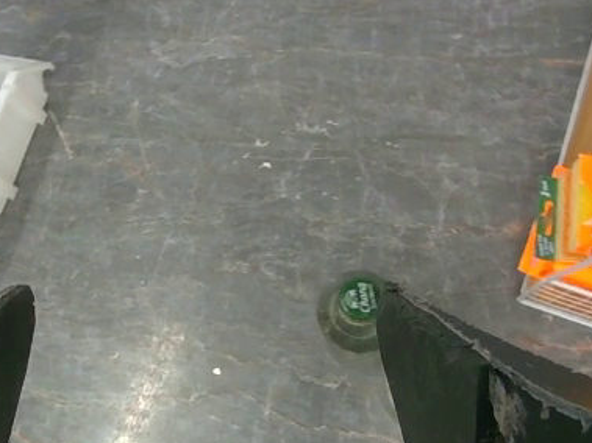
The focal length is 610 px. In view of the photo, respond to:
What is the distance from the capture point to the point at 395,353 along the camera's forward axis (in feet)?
0.458

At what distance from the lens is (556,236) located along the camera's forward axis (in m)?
0.499

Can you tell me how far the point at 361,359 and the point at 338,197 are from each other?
0.151 m

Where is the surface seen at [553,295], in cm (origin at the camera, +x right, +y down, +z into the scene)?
(19.8, 5.8, 50.3)

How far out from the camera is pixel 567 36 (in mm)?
618

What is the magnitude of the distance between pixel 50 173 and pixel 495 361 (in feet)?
1.984

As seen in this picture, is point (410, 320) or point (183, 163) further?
point (183, 163)

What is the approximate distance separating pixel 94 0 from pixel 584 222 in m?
0.555

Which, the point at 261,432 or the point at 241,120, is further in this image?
the point at 241,120

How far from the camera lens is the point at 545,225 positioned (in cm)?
51.0

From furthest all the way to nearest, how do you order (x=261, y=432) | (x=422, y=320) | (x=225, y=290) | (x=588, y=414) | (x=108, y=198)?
(x=108, y=198) > (x=225, y=290) > (x=261, y=432) > (x=422, y=320) > (x=588, y=414)

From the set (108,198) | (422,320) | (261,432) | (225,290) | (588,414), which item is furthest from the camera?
(108,198)

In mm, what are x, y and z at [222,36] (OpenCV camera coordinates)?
(-80, -199, 654)

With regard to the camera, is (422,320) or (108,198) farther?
(108,198)

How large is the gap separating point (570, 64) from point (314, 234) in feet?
0.945

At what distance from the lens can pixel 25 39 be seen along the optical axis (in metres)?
0.680

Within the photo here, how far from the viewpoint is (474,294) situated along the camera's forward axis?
55.2 centimetres

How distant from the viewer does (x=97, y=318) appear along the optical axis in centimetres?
57.2

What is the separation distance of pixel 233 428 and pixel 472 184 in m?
0.307

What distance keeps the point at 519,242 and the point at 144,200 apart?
1.151ft

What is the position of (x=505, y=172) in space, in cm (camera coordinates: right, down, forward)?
(18.7, -4.4, 58.3)

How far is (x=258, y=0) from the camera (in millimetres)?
664

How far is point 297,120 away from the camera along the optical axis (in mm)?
616
